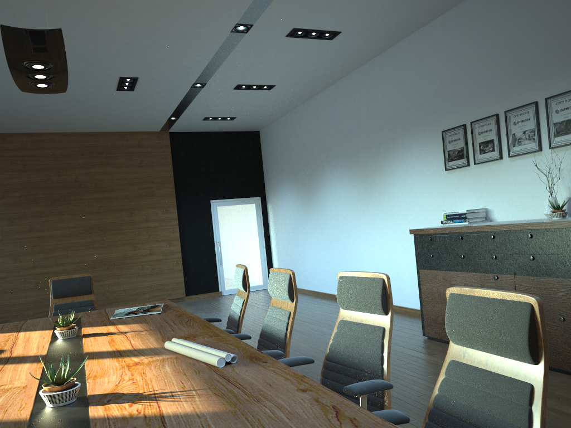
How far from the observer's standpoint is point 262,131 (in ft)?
37.6

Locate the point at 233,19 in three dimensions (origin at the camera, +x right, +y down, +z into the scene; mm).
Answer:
(-570, -2381, 5401)

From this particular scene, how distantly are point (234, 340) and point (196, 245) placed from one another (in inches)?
332

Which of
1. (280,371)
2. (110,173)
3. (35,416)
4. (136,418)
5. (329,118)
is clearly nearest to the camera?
(136,418)

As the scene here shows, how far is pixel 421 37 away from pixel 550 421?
4.78 meters

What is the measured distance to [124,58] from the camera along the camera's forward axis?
6231 millimetres

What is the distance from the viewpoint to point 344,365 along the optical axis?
2.54m

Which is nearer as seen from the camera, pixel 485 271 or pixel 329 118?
pixel 485 271

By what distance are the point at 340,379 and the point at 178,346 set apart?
33.5 inches

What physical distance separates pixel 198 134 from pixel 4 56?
5.42 metres

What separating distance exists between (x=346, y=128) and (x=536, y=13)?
3633 millimetres

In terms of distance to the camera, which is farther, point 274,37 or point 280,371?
point 274,37

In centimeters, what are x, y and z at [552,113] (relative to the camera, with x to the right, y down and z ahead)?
(250, -115, 462)

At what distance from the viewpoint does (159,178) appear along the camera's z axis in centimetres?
1058

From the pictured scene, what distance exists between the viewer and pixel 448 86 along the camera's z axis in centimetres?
586

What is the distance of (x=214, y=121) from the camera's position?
33.3ft

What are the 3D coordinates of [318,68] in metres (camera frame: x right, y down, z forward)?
(0.50, -2.52, 7.38)

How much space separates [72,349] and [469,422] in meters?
2.27

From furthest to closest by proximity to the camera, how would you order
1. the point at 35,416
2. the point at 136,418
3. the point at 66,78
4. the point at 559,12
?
1. the point at 559,12
2. the point at 66,78
3. the point at 35,416
4. the point at 136,418

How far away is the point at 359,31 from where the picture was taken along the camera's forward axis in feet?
20.0

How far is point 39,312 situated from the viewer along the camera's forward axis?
9623 millimetres

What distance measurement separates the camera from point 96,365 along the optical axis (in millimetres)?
2452

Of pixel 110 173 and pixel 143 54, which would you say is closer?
pixel 143 54
